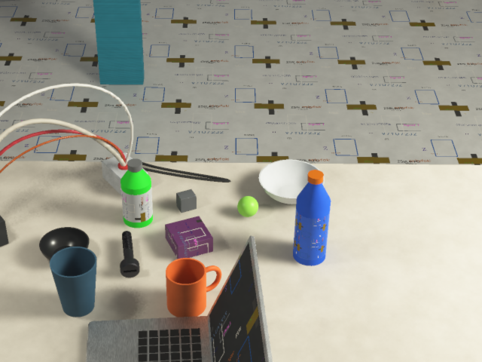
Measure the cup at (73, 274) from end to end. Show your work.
Real span ≈ 12.8 cm
Endpoints: (73, 246), (73, 316)
Span in pixels = 316 − 246 = 70 px
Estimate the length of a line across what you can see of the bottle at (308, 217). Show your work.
Real span ≈ 6.4 cm
Endpoints: (295, 216), (328, 219)
Span in pixels = √((328 − 295)² + (219 − 216)²) = 33 px
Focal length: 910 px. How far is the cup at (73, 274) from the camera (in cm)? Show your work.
Distance from the camera = focal length × real span ÷ span in pixels = 910 × 12.8 ÷ 70 = 166.4 cm
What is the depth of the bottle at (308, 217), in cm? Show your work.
Distance from the camera = focal length × real span ÷ span in pixels = 910 × 6.4 ÷ 33 = 176.5 cm
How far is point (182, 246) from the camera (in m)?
1.806
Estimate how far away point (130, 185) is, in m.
1.847
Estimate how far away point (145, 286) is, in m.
1.762
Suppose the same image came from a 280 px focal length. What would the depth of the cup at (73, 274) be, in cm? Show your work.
Distance from the camera = focal length × real span ÷ span in pixels = 280 × 12.8 ÷ 70 = 51.2 cm
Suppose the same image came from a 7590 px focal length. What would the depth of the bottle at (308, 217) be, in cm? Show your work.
Distance from the camera = focal length × real span ÷ span in pixels = 7590 × 6.4 ÷ 33 = 1472.0 cm
